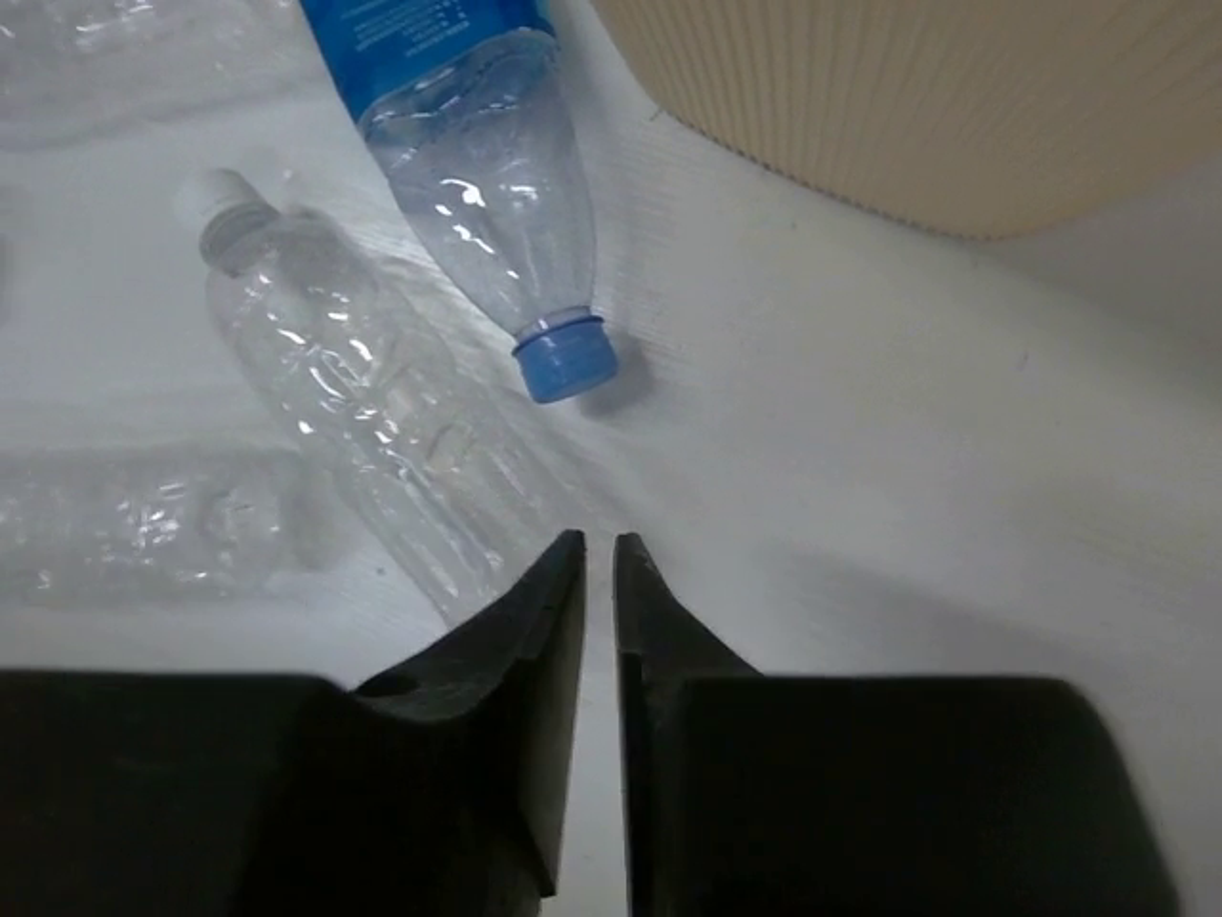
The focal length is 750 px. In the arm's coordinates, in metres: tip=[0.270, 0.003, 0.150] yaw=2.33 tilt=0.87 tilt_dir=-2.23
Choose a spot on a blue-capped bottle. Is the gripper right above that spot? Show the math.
Blue-capped bottle: at (478, 172)
Spot straight below the gripper: (677, 498)
Gap right in the picture ≈ -0.063 m
Gap up in the picture ≈ 0.112 m
Picture right, in the arm's axes = (cos(yaw), sin(yaw)) = (cos(2.33), sin(2.33)) = (-0.688, 0.725)
Picture up, in the arm's axes = (-sin(yaw), cos(yaw)) = (-0.725, -0.688)
Move = gap right * picture right + gap up * picture up = -0.063 * (-0.688, 0.725) + 0.112 * (-0.725, -0.688) = (-0.038, -0.123) m
New position = tip + move = (0.270, 0.003) + (-0.038, -0.123) = (0.232, -0.120) m
Distance to move = sqrt((-0.038)^2 + (-0.123)^2) = 0.129 m
Lined up (within 0.02 m)? 0.129 >= 0.02, so no
